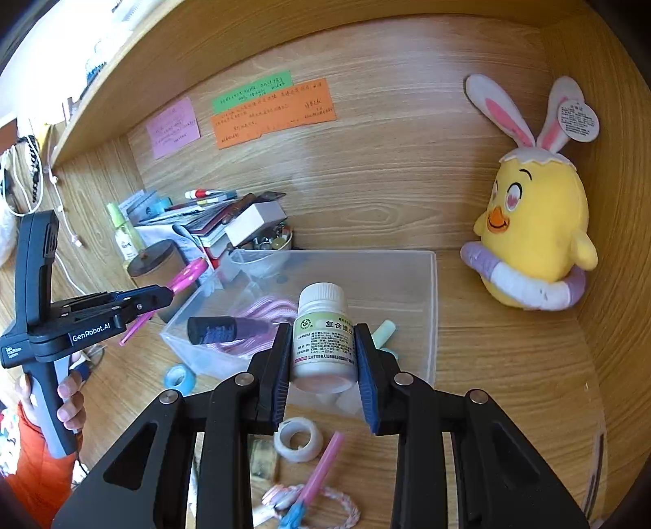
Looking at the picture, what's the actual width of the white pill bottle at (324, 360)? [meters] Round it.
Approximately 0.03 meters.
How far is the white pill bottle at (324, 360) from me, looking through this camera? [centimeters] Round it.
9 centimeters, roughly.
